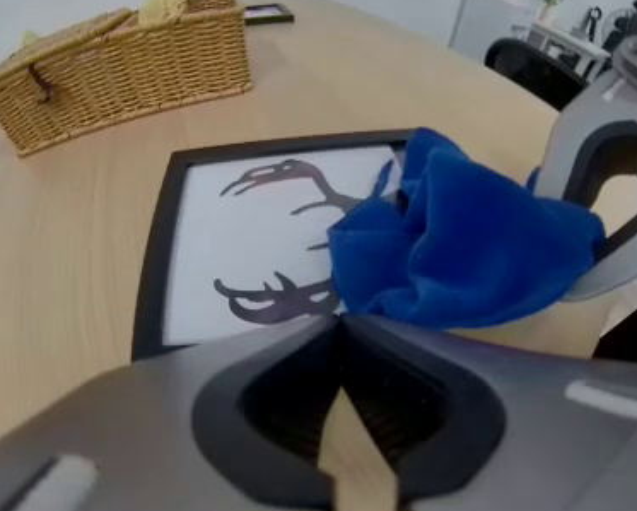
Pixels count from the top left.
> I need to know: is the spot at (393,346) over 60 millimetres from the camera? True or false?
True.
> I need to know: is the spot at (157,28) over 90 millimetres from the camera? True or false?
True.
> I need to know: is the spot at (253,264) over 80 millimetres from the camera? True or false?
True.
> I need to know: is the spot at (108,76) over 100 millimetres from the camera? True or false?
True.
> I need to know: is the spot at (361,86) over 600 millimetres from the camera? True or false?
False.
